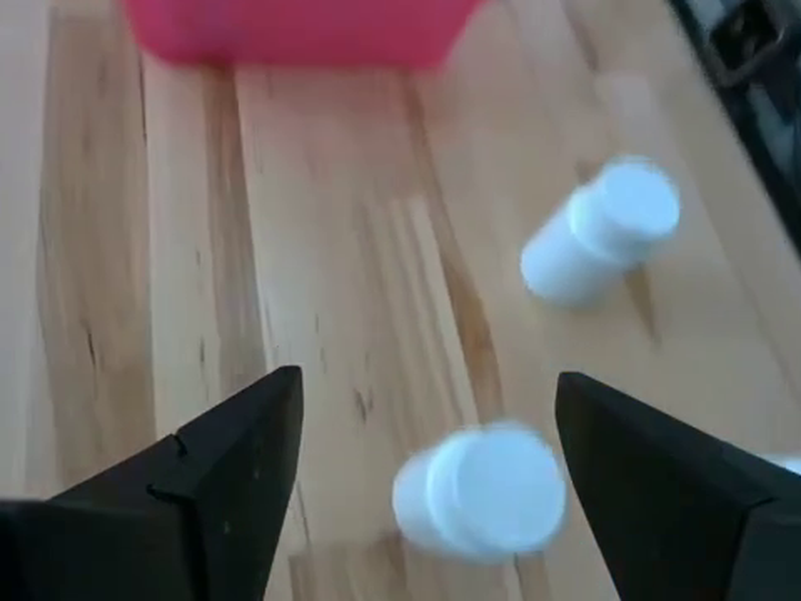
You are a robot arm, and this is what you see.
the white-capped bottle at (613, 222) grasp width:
39 mm
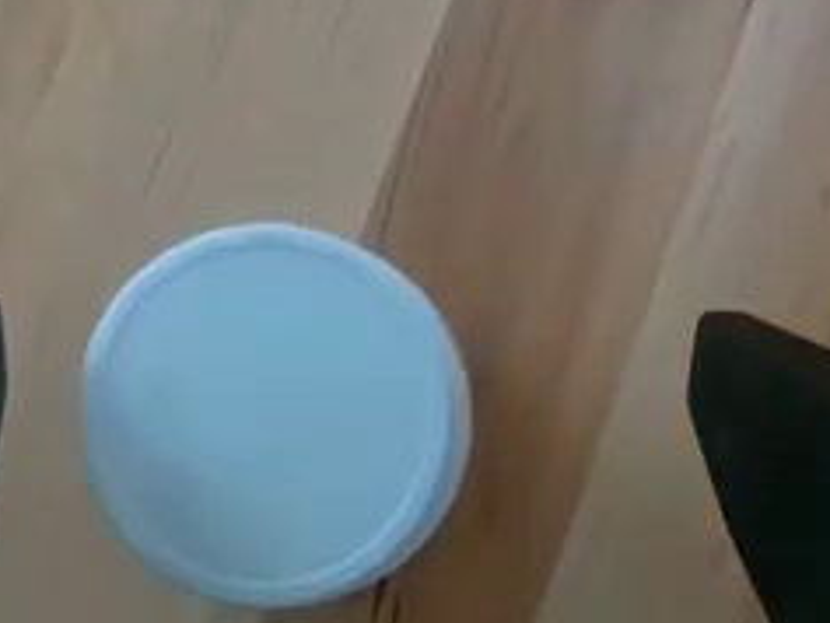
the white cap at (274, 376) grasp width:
36 mm
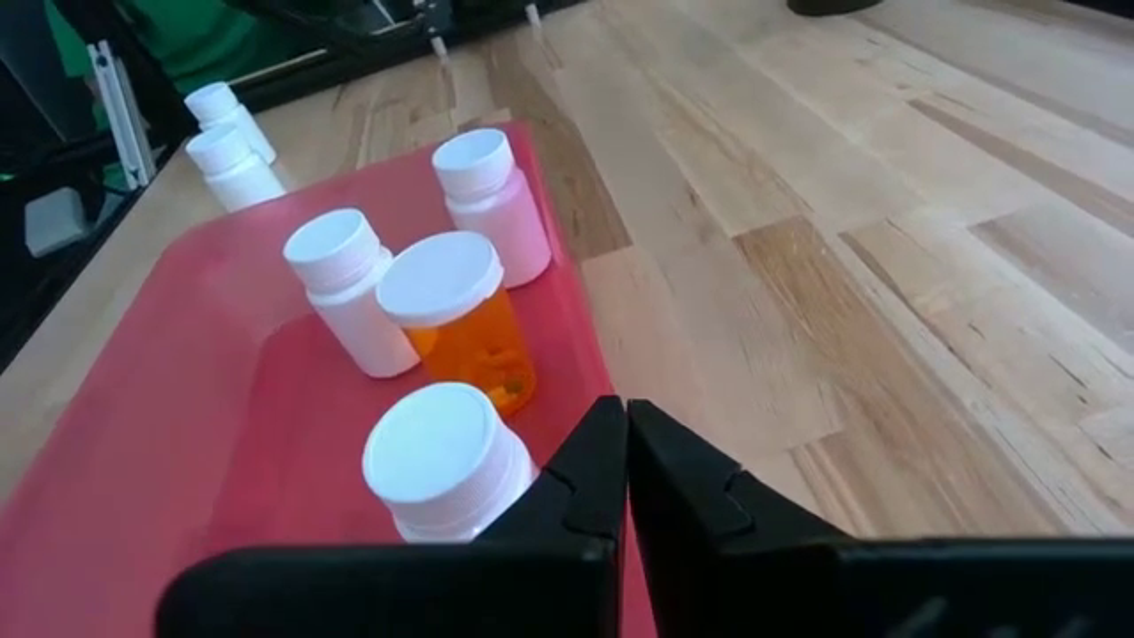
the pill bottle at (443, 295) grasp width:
39 mm
